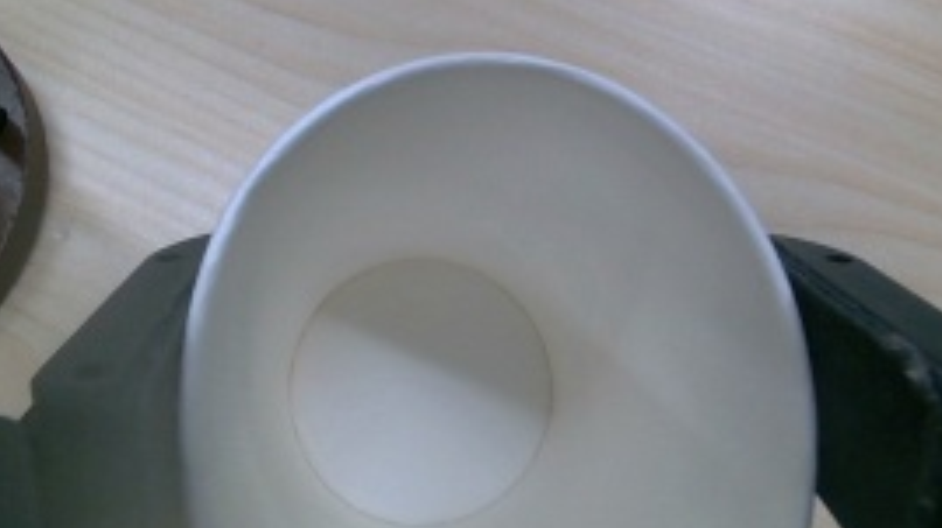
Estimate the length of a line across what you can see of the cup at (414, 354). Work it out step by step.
True span ≈ 6.4 cm
Edge pixels: (187, 354), (803, 354)
Apparent span = 803 − 187 = 616 px
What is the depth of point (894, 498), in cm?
7.1
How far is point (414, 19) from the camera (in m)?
0.19
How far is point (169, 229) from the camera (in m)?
0.17
